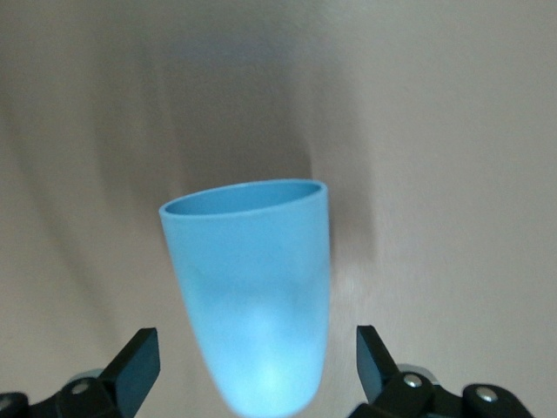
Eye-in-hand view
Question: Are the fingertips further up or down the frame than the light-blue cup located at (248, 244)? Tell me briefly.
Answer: The fingertips are further down in the frame.

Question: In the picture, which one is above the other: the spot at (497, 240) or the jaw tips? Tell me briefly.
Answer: The spot at (497, 240) appears above the jaw tips in the picture.

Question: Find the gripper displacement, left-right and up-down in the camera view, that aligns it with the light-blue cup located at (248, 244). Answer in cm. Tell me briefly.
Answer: 0.1 centimeters to the left and 5.2 centimeters up, then it's aligned.

